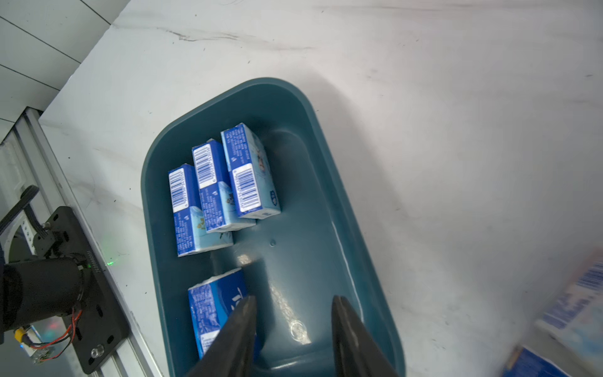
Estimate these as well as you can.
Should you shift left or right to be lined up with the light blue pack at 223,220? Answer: Confirmed: left.
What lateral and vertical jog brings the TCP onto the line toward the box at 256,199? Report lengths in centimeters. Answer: That's 3 cm to the left and 0 cm up.
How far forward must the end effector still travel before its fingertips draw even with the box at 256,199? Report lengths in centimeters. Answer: 9 cm more.
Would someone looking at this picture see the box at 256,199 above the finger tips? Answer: Yes.
